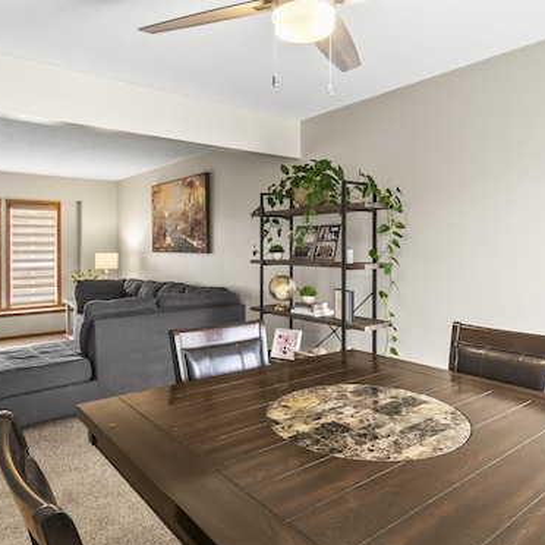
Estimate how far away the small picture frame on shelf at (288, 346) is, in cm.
373.8
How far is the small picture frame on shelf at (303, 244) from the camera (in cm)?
378.5
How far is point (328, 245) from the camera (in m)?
3.61
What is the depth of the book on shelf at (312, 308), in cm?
348.2
